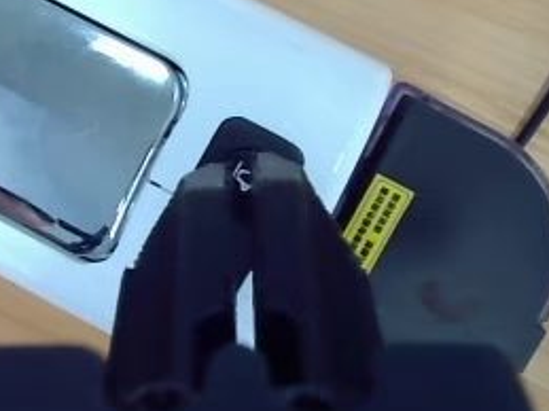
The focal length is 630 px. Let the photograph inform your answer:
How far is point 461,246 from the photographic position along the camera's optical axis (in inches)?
7.35

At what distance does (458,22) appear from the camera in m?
0.344

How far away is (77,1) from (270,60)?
0.152 feet

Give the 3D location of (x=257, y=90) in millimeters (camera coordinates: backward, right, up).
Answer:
(-141, -4, 26)

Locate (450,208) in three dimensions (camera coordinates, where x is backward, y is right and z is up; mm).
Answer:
(-186, 51, -1)

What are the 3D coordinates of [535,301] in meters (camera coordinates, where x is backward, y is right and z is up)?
(-0.187, 0.075, -0.028)

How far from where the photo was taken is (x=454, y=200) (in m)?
0.186

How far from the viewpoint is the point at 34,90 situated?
13.8 cm

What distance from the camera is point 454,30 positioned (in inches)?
13.55

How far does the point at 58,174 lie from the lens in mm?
140

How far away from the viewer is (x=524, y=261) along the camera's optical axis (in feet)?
0.609

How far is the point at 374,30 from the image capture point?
347mm

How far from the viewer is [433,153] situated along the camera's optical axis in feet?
0.607
